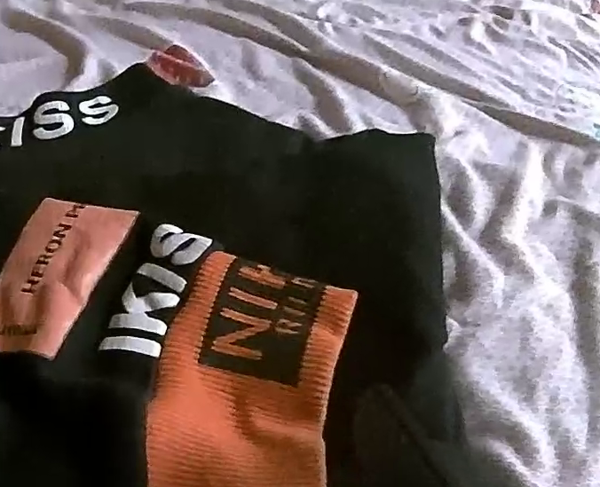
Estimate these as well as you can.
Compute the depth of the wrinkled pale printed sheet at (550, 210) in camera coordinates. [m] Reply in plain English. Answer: 0.251 m or so.
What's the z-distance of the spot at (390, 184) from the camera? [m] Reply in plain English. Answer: Around 0.215 m.
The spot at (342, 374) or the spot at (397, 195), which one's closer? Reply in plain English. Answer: The closer one is the spot at (342, 374).
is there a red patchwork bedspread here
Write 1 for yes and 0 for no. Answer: 0
